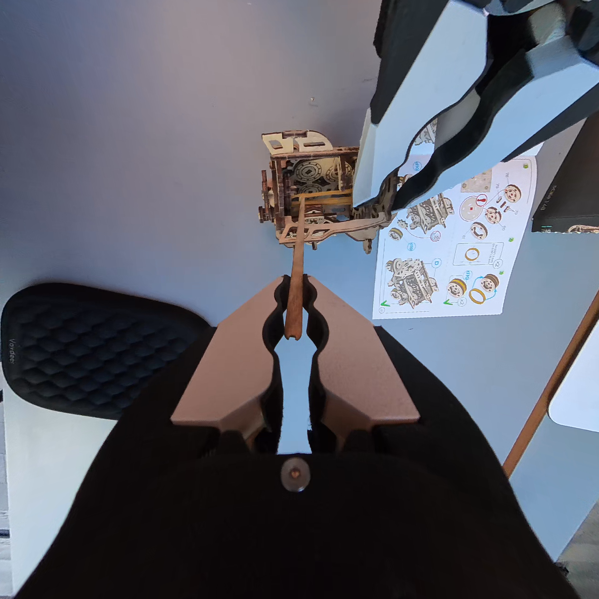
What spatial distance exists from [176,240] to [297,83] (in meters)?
0.164

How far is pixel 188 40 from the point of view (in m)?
0.189

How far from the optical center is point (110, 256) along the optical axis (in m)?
0.225

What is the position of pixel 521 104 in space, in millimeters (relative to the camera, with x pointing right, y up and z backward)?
(87, 77, -99)

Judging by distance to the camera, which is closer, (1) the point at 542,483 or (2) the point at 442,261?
(2) the point at 442,261

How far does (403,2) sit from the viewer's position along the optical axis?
0.245 feet

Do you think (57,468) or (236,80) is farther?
(57,468)

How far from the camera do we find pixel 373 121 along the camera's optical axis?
0.108 m

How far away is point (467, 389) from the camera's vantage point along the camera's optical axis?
0.294m

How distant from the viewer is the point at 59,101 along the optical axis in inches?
7.56

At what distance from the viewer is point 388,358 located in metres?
0.082

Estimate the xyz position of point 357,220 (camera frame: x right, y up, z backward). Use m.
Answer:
(0.041, 0.055, -0.175)

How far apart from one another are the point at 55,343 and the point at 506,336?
450 mm

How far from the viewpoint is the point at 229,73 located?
196 mm

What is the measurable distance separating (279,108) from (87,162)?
0.531 ft

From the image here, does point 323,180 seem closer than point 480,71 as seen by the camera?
No

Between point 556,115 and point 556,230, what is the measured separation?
174 mm
